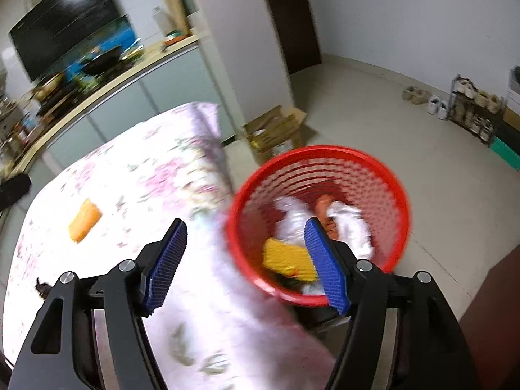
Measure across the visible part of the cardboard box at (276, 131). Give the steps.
Real size ≈ 32.7 cm
Endpoints: (249, 144), (304, 119)
Size in pixels = sqrt((304 - 249)^2 + (144 - 119)^2) = 60 px
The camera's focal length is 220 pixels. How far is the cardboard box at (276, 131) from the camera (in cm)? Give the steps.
Distance = focal length * real size / size in pixels = 220 * 32.7 / 60 = 119.9 cm
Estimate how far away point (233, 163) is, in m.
1.39
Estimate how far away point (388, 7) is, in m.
1.10
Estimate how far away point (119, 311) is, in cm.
4.8
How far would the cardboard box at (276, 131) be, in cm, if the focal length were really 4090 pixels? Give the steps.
Distance = focal length * real size / size in pixels = 4090 * 32.7 / 60 = 2229.1 cm
